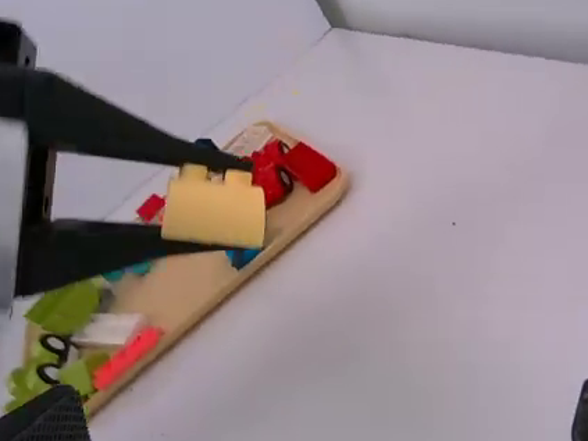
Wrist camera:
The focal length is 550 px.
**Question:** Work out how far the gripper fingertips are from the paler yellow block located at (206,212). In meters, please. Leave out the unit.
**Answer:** 0.096

